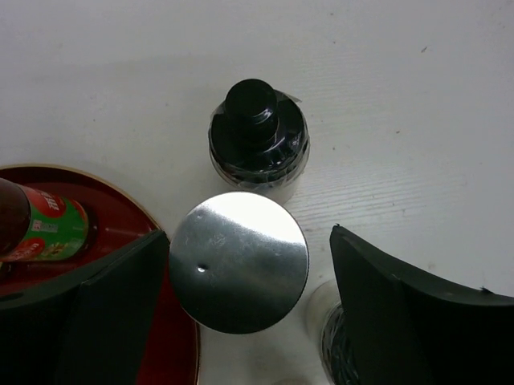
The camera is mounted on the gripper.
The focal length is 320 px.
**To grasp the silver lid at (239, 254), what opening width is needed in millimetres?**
56

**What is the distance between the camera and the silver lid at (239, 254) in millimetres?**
126

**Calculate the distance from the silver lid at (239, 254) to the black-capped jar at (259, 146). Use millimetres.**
66

